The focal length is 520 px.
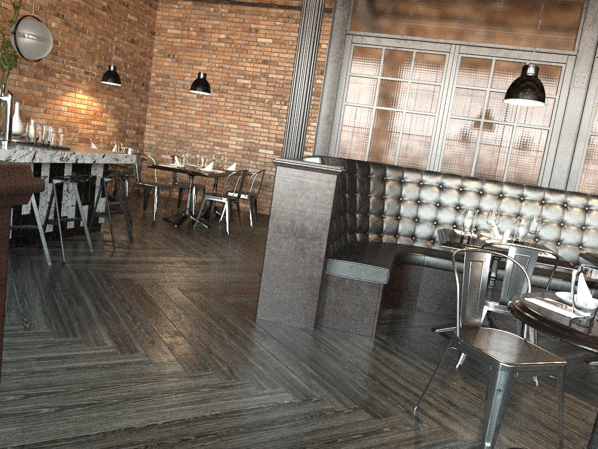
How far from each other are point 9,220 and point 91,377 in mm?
2011

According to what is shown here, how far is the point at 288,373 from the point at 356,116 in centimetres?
328

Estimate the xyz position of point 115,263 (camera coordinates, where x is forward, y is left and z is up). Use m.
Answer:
(4.62, 1.63, -0.35)

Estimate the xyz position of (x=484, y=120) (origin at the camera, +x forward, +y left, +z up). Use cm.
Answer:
(512, -184, 103)

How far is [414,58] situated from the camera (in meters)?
5.22

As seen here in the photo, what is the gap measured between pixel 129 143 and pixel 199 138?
1222 millimetres

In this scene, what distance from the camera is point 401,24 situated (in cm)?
523

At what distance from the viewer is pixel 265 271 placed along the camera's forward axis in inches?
144

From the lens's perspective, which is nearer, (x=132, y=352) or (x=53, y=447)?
(x=53, y=447)

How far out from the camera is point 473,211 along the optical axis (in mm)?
3798

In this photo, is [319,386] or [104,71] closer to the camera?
[319,386]

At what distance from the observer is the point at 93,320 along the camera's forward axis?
10.6ft

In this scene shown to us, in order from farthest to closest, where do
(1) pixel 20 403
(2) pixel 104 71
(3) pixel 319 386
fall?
(2) pixel 104 71 → (3) pixel 319 386 → (1) pixel 20 403

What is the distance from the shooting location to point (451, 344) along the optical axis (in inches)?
99.0

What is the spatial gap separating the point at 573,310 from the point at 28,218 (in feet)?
14.7

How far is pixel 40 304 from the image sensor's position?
133 inches

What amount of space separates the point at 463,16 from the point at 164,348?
13.8ft

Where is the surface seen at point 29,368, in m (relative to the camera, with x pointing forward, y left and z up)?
(2.52, 1.31, -0.70)

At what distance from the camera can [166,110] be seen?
9529mm

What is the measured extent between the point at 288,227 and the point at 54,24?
5411mm

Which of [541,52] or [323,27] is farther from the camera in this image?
[323,27]

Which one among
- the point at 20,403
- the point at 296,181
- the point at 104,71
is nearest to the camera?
the point at 20,403

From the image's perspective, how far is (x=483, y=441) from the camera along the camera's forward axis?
223 centimetres
